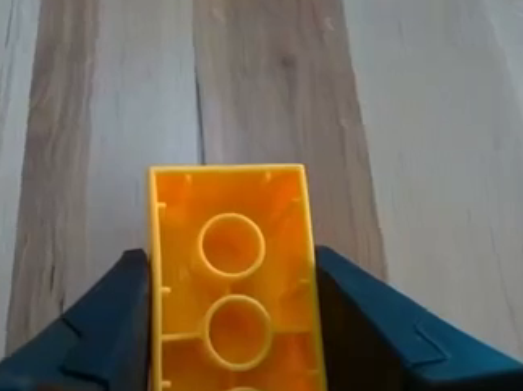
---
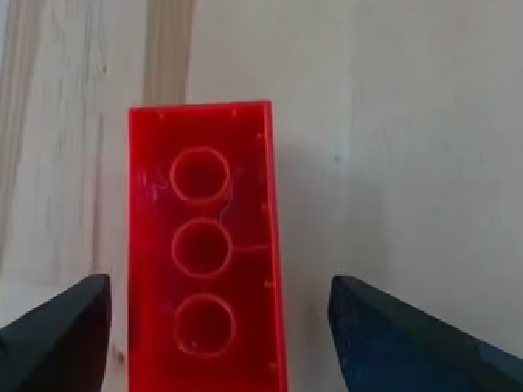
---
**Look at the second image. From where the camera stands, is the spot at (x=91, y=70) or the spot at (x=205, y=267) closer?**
The spot at (x=205, y=267).

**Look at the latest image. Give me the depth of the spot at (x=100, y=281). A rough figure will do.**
10 cm.

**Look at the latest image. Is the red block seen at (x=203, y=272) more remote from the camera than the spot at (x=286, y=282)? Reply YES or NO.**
NO.

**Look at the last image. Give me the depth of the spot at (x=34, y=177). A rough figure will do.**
13 cm.

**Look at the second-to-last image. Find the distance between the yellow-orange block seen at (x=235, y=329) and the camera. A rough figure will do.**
10 cm.

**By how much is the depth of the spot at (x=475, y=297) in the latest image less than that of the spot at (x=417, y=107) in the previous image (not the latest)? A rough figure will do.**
2 cm.

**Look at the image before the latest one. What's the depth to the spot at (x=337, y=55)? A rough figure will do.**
15 cm.

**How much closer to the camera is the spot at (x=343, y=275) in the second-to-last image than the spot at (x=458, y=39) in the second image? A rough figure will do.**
5 cm.

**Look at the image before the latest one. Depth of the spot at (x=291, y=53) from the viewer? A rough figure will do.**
15 cm.

